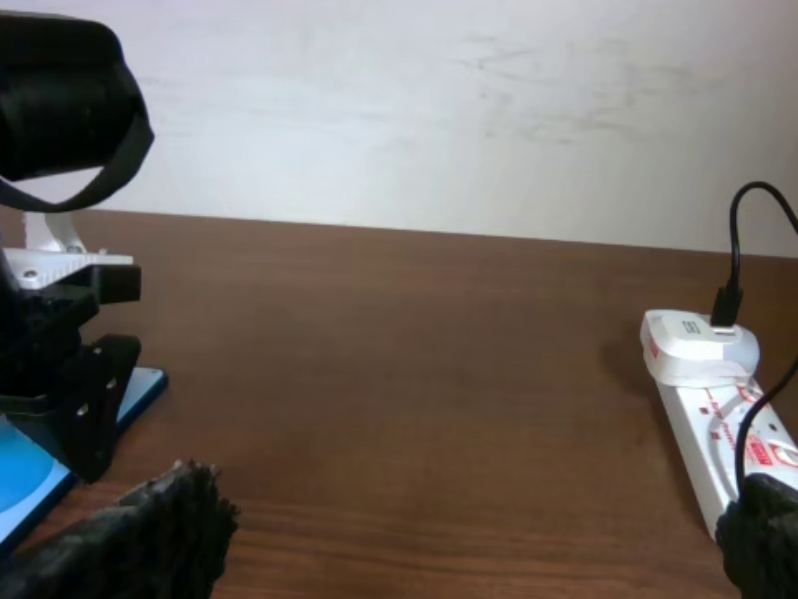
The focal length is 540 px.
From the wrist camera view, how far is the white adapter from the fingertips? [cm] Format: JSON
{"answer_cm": 29.6}

